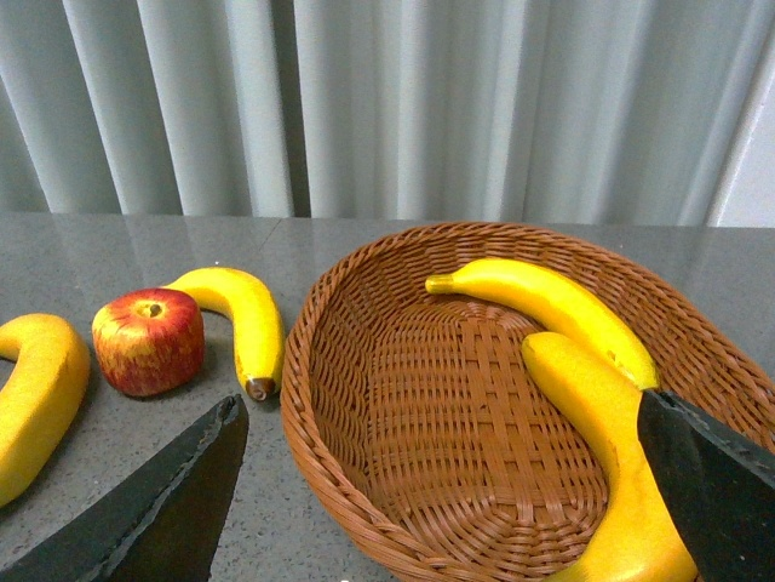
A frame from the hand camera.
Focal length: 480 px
Someone sees this photo directly on a screen. Which half, left or right, should they look at to find the yellow banana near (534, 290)? -> Right.
Which way should the camera turn, right or left, for the yellow banana to still be visible after whatever is at the centre of the current view has left the frame? -> Right.
